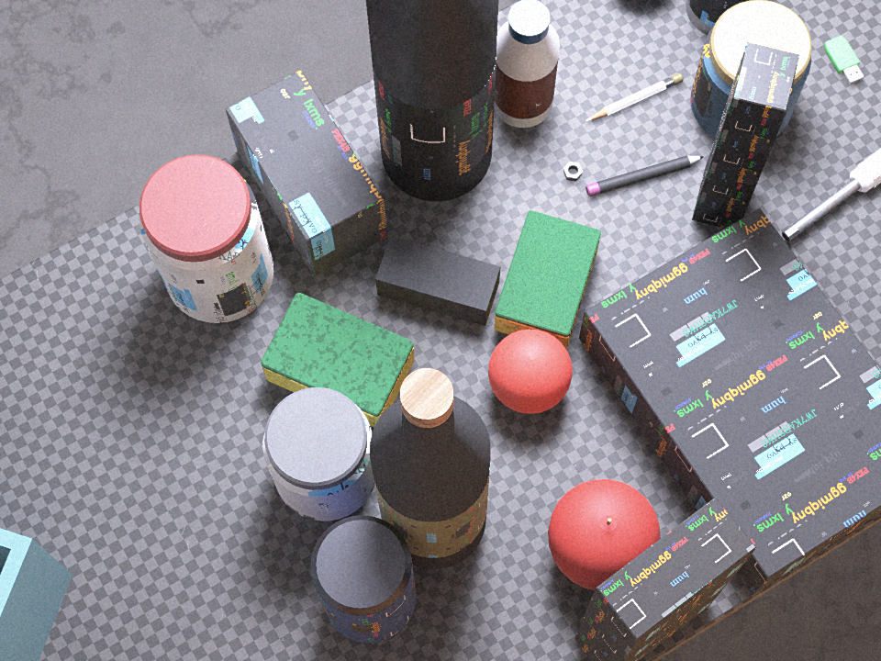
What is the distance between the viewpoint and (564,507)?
3.720 ft

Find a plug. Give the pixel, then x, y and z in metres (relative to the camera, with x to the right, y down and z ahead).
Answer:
[843, 59], at (0.324, -0.218, 1.307)

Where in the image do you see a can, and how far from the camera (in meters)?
[364, 578], 1.054 meters

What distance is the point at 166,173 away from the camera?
3.745 feet

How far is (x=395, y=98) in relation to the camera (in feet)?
3.725

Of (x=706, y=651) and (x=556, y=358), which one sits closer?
(x=556, y=358)

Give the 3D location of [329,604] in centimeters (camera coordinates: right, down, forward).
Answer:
(-7.1, 17.7, 105.3)

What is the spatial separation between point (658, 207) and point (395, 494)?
15.32 inches

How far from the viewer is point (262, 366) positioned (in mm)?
1196

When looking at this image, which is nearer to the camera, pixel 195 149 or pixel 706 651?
pixel 706 651

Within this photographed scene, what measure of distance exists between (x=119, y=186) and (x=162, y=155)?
2.60 inches

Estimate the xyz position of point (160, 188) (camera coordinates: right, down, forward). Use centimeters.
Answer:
(-19.6, -9.9, 113.7)

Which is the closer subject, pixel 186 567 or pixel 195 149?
pixel 186 567

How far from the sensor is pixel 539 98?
125.8 cm

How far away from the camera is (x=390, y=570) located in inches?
41.58

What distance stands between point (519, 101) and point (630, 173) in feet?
0.341

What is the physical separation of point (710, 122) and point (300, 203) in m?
0.329

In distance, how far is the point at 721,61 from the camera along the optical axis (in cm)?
120.6

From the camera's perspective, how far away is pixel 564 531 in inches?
44.29
